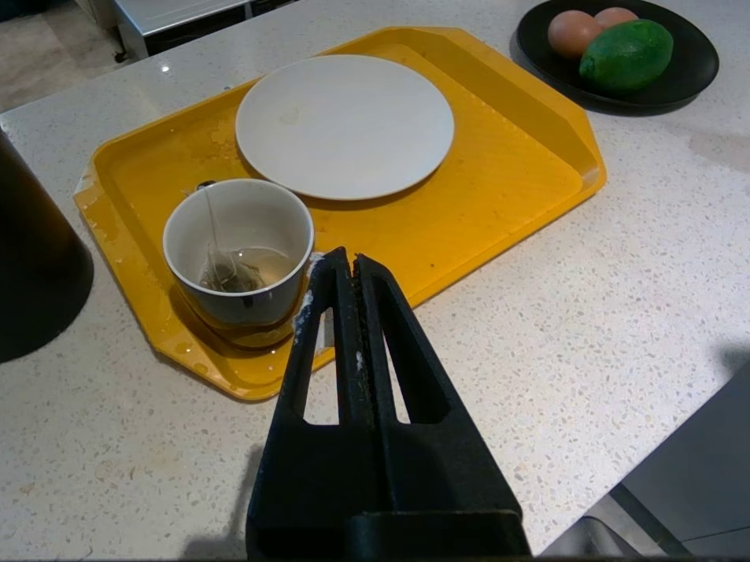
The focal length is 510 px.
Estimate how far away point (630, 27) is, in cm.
47.6
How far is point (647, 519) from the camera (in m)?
0.939
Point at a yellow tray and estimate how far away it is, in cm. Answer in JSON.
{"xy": [521, 170], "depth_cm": 46.4}
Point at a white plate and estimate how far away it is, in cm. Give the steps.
Position in the image: (343, 116)
Edge pixels: (235, 127), (453, 127)
Apparent size = 453 - 235 = 218 px
Real size ≈ 20.2 cm
Distance from the camera = focal length × real size / apparent size = 510 × 20.2 / 218 = 47.3 cm
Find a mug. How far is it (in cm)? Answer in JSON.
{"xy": [262, 215], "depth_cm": 33.9}
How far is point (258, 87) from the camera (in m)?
0.503
